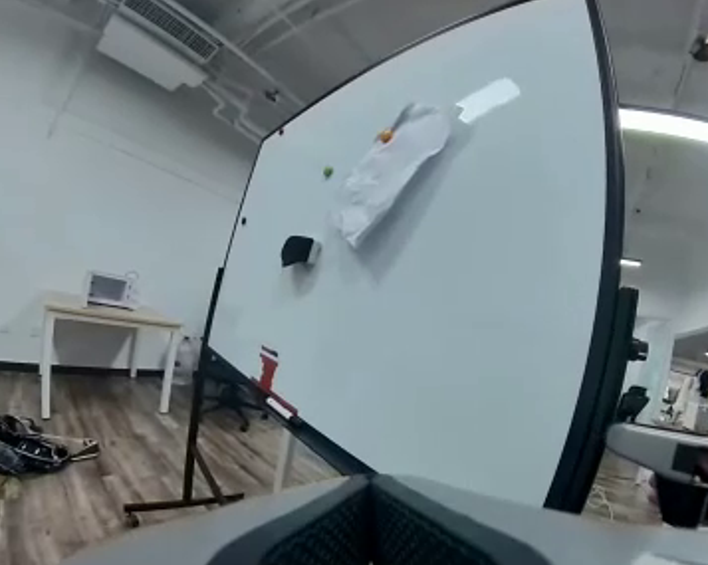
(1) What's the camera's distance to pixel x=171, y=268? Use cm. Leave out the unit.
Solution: 284.7
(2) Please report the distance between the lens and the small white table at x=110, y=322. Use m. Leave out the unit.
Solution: 1.617
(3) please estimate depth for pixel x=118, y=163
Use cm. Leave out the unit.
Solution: 232.7
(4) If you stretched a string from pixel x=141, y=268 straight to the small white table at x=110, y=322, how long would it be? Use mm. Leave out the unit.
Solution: 1171
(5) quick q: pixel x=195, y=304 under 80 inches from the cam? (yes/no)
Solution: No.
